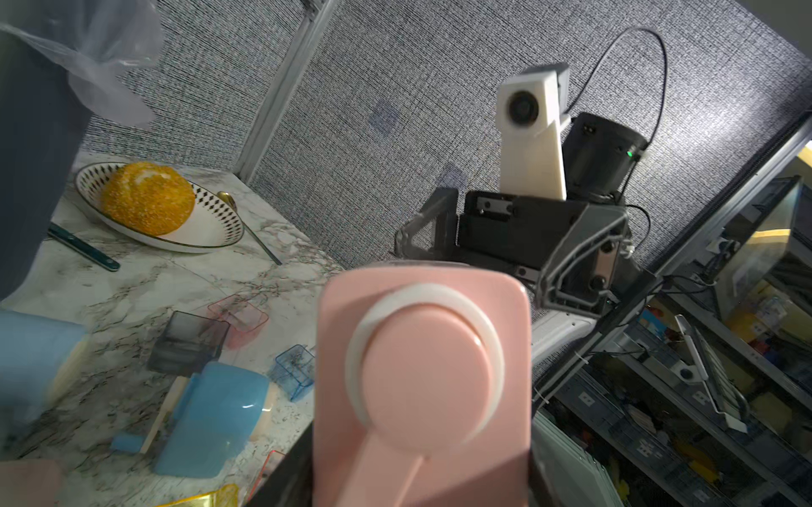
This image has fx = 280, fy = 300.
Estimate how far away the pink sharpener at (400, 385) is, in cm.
7.3
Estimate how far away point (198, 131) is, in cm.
62.5
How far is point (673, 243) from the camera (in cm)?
63.2
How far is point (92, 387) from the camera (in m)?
0.246
